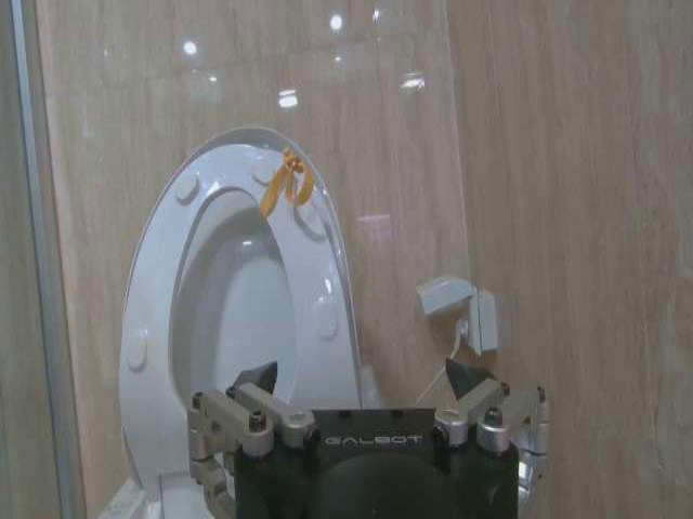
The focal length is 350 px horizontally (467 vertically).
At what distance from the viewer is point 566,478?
555 millimetres

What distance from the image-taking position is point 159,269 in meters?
0.56

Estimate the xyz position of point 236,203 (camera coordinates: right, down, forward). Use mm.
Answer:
(-197, -81, 609)

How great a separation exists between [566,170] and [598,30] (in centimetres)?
13.5

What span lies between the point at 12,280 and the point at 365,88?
0.94 metres

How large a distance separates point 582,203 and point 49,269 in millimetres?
1183

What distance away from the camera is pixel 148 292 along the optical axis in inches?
22.02

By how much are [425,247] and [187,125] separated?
2.178 ft

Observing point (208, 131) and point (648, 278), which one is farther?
point (208, 131)

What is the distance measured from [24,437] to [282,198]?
32.30 inches

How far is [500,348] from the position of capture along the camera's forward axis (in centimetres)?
78.5

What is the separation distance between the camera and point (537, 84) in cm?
54.0

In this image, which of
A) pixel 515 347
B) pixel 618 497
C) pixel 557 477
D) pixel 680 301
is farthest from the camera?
pixel 515 347

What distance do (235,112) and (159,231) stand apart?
16.74 inches

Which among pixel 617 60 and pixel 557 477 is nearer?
pixel 617 60

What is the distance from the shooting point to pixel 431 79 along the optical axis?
900 millimetres

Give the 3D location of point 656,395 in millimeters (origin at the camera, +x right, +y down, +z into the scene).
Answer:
(326, 104, 364)

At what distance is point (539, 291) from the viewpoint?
59.5 centimetres

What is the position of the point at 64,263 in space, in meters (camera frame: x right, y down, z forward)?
(-0.758, -0.004, 0.916)

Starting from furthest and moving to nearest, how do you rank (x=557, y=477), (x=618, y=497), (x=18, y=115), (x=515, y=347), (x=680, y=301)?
(x=18, y=115)
(x=515, y=347)
(x=557, y=477)
(x=618, y=497)
(x=680, y=301)

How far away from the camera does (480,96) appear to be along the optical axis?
0.78 meters

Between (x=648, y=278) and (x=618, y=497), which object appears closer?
(x=648, y=278)

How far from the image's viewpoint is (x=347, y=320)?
1.645ft
